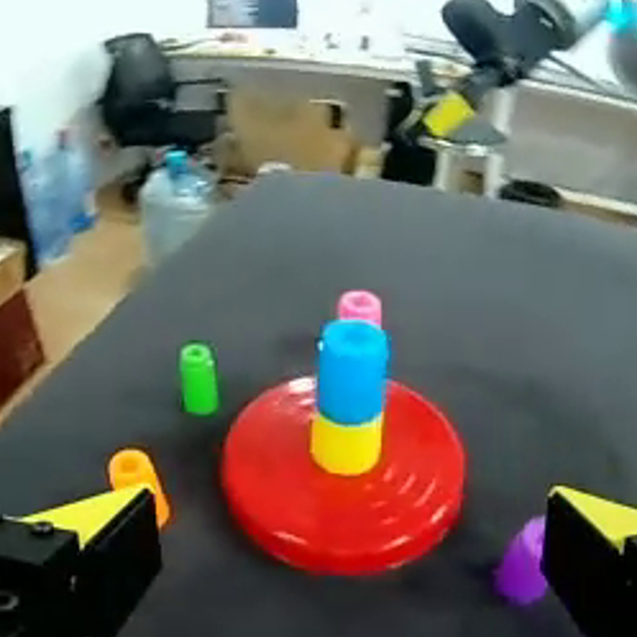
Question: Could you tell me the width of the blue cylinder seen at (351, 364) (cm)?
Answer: 3.9 cm

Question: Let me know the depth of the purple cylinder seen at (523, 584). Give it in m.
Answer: 0.288 m

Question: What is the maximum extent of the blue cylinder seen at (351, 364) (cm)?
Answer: 6.5 cm

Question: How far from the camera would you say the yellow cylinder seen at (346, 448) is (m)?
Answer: 0.337 m

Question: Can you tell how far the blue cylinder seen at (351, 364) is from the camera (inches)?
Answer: 12.1 in

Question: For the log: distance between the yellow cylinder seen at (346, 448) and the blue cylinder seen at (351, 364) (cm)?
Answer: 6.6 cm

